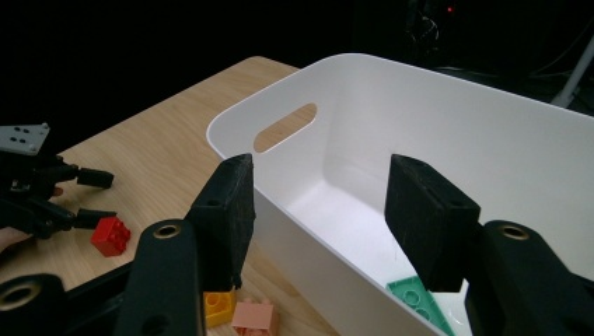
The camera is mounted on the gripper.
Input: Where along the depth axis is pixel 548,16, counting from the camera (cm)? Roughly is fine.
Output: In camera coordinates, pixel 548,16 has a depth of 123 centimetres.
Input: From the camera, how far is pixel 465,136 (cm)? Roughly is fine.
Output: The distance between the lens and pixel 465,136 is 26 centimetres.
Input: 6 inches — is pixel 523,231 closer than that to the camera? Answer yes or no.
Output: yes
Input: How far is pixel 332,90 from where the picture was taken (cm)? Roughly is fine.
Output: The depth of pixel 332,90 is 32 centimetres.
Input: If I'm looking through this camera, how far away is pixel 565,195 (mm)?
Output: From the viewpoint of this photo, pixel 565,195 is 221 millimetres away.
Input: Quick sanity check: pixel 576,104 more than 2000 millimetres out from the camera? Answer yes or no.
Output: no
